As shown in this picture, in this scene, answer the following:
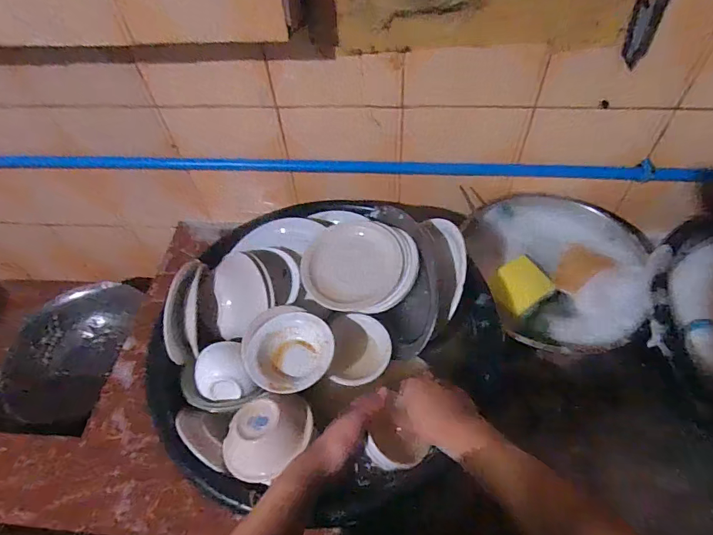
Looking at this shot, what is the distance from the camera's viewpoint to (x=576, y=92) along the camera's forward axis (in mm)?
613

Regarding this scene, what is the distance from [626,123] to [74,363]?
121.0 cm

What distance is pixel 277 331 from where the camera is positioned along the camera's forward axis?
22.80 inches

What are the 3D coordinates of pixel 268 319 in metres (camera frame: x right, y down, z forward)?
(-0.119, 0.071, 0.580)

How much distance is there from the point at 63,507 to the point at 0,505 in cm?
9.3

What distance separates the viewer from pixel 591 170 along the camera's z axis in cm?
72.6

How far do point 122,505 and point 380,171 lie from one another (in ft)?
2.124

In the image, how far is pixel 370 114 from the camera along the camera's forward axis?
2.206 feet

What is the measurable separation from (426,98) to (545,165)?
0.827ft

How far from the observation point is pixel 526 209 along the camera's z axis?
750mm

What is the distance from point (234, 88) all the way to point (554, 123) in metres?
0.498

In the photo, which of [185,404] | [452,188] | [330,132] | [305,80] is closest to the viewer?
[185,404]

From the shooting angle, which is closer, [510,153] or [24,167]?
[510,153]

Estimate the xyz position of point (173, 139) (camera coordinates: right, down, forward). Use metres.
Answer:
(-0.324, -0.227, 0.756)

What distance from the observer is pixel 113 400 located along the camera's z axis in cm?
68.2

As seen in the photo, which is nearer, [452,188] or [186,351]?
[186,351]

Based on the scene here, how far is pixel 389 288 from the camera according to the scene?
0.577m

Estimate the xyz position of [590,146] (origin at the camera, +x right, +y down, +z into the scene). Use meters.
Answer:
(0.380, -0.196, 0.689)

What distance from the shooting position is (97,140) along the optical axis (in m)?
1.067

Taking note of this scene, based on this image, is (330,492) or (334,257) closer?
(330,492)

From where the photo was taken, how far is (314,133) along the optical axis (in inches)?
28.15

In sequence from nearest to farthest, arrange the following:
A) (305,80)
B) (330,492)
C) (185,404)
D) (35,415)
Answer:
1. (330,492)
2. (185,404)
3. (305,80)
4. (35,415)

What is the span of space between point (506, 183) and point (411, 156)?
0.184 meters
